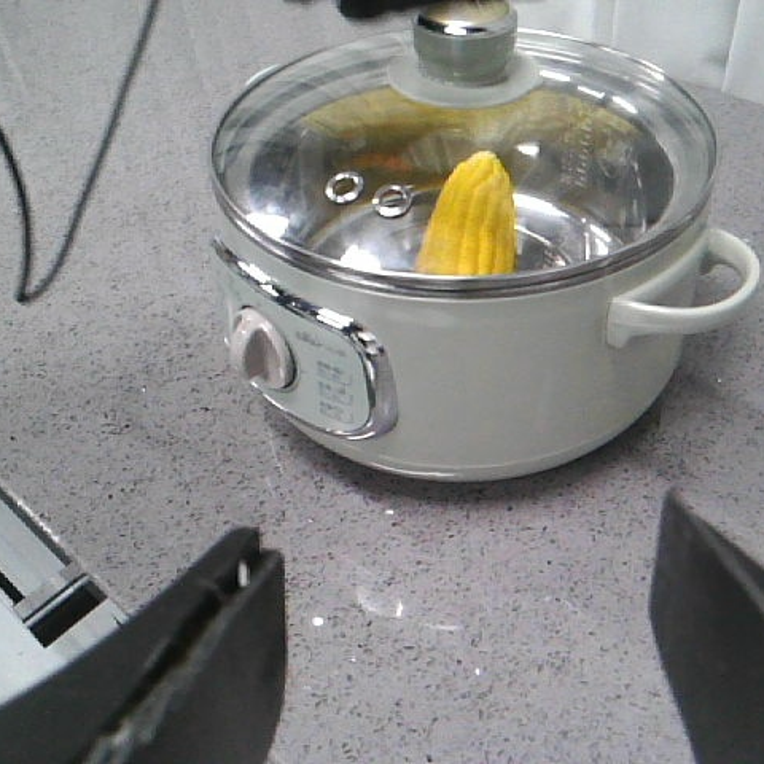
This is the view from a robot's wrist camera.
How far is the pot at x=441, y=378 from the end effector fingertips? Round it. 21 cm, roughly.
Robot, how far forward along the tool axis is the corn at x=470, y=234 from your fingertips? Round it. 29 cm or so.
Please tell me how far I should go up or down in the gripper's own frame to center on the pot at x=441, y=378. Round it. Move 5 cm down.
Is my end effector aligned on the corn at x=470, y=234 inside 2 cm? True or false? True.
